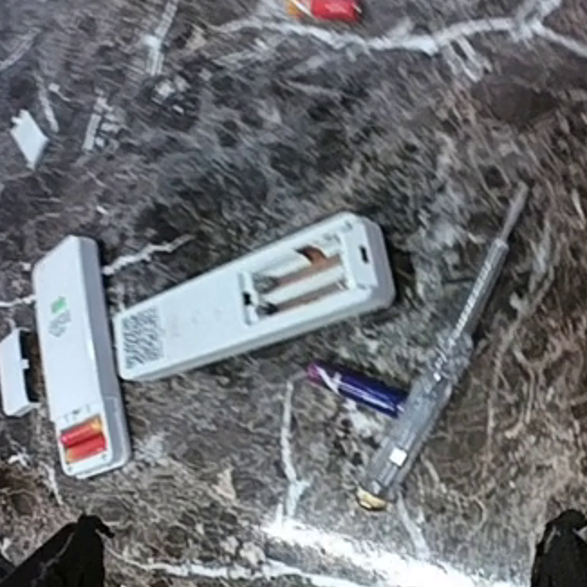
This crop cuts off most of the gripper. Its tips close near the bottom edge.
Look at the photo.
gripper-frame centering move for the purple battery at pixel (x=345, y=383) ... 0.011m to the right, then 0.061m down
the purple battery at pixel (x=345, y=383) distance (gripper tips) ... 0.142m
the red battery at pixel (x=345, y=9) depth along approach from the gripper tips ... 0.231m
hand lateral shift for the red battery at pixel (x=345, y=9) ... 0.013m to the right
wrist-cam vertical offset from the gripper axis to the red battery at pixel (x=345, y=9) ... 0.071m up
